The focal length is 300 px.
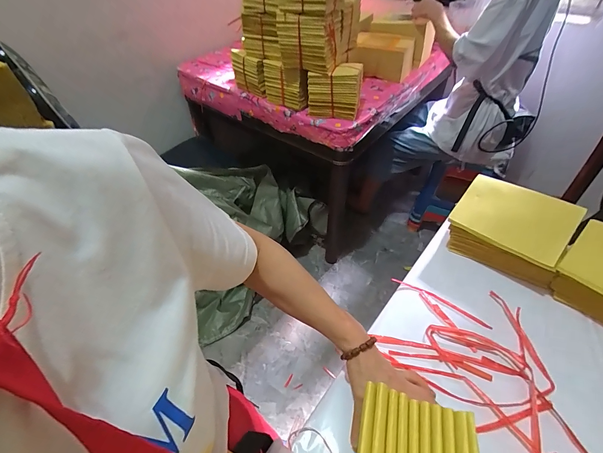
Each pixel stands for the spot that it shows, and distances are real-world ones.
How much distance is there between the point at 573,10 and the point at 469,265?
1477 millimetres

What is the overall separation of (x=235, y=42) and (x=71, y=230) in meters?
1.206

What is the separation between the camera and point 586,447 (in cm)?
36.3

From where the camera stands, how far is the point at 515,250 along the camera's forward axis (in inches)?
18.64

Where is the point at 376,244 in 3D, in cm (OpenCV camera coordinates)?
(42.6, 10.1, 171.7)

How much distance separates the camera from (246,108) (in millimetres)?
1263

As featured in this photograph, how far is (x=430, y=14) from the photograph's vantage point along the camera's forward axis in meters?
1.163

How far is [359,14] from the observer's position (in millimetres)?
1033

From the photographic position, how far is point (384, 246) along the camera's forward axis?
1.700 metres

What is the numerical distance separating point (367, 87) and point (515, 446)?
1.186 m

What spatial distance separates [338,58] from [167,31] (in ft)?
2.612

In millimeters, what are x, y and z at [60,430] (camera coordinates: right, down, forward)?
(-107, 90, 134)

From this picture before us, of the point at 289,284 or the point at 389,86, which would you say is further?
the point at 389,86

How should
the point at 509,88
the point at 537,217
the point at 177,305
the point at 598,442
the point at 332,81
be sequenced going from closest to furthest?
the point at 177,305
the point at 598,442
the point at 537,217
the point at 332,81
the point at 509,88

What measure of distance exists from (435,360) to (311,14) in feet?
2.979

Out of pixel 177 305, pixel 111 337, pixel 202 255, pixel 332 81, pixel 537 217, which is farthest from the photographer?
pixel 332 81

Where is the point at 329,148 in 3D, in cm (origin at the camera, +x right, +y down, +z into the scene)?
(10.0, -27.7, 107.9)

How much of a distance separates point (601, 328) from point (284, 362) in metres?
1.077

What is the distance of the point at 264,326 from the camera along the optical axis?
1419 millimetres

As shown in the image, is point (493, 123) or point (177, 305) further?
point (493, 123)

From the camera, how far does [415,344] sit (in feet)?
1.468

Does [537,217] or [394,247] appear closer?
[537,217]

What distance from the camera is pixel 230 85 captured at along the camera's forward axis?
1.303 meters
